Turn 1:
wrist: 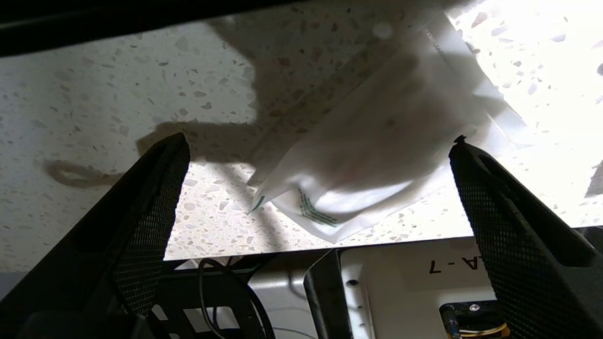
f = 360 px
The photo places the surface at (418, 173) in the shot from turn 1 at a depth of 5.7 inches.
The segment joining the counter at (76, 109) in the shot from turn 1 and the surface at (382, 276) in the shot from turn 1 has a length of 9.7 inches.
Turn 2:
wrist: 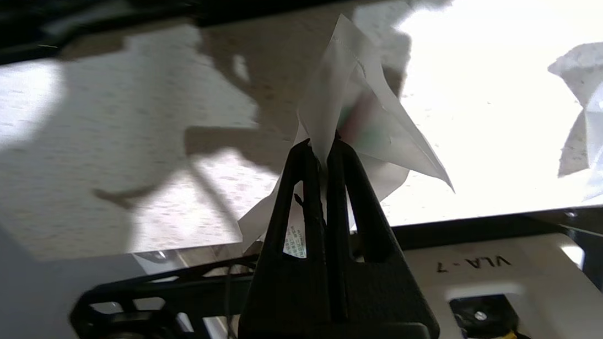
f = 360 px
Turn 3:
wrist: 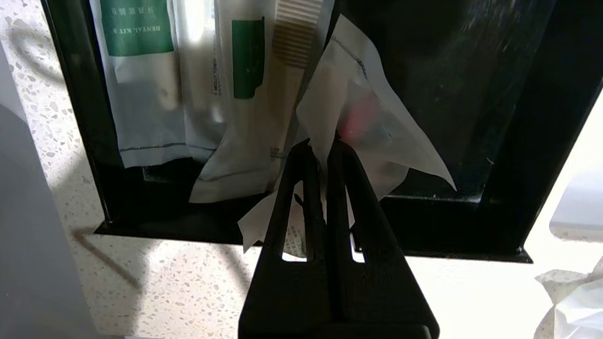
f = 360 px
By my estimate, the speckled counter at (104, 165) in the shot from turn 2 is 7.8 inches from the camera.
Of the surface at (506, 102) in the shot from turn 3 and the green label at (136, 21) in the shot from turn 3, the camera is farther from the surface at (506, 102) in the shot from turn 3.
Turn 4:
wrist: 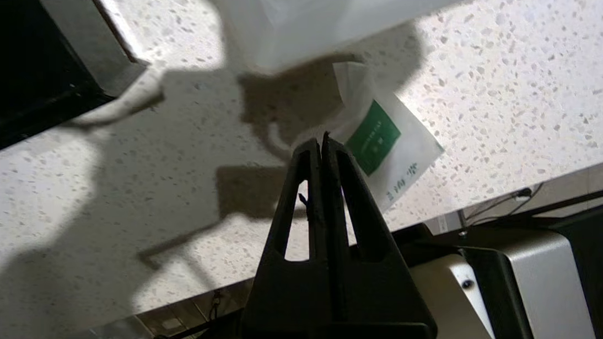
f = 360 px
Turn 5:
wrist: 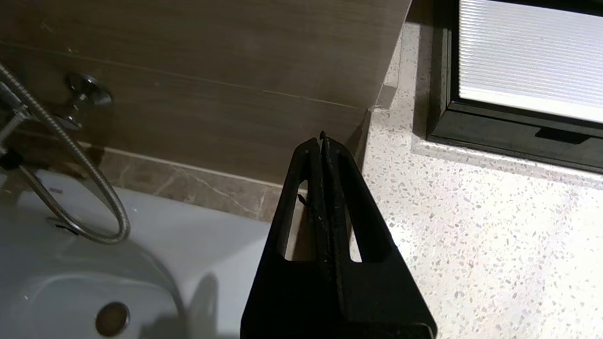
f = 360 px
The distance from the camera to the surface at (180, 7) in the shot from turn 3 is 5.9 inches.
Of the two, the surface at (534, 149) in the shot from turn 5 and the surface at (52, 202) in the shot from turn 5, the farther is the surface at (52, 202) in the shot from turn 5.
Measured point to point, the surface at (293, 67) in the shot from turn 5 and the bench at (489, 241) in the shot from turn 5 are 10.0 inches apart.
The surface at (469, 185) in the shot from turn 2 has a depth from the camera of 8.2 inches.
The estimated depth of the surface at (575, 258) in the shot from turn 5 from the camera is 13.0 inches.
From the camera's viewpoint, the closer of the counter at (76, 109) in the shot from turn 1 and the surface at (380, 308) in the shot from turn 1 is the counter at (76, 109) in the shot from turn 1.
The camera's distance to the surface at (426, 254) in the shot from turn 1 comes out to 11.7 inches.
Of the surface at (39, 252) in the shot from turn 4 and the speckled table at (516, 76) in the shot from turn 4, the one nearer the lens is the speckled table at (516, 76) in the shot from turn 4.
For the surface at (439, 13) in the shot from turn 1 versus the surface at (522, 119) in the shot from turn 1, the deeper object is the surface at (522, 119) in the shot from turn 1.
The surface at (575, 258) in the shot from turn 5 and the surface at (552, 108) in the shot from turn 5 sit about 5.4 inches from each other.
